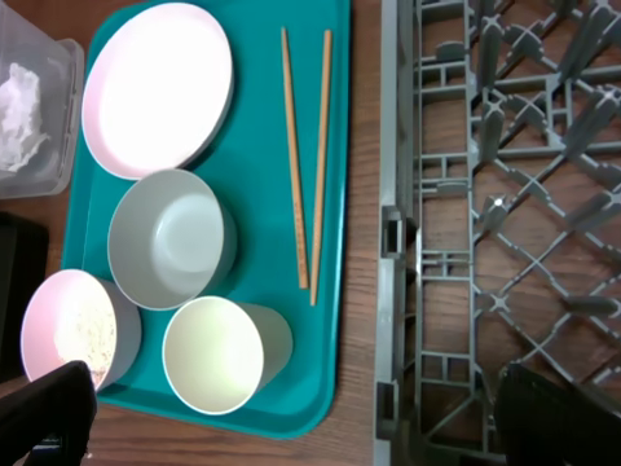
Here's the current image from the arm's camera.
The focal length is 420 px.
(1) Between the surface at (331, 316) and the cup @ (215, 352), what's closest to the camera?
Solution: cup @ (215, 352)
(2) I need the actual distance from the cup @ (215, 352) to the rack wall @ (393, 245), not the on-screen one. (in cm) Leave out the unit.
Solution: 14.4
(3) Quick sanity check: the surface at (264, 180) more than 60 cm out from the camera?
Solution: No
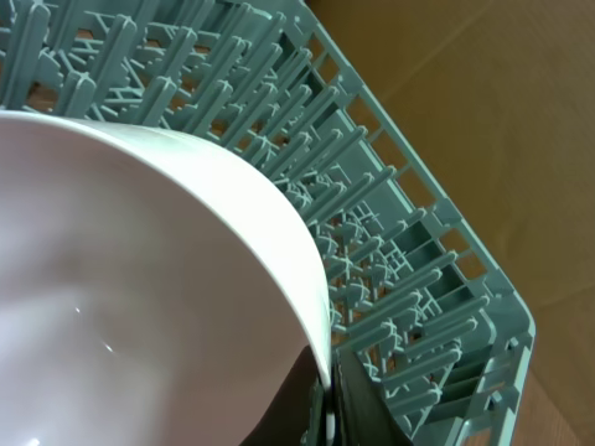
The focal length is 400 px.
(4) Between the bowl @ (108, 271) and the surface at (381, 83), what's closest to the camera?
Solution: bowl @ (108, 271)
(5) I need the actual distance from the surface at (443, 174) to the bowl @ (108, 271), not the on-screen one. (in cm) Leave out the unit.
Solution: 51.8
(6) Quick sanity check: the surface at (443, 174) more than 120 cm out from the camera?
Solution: No
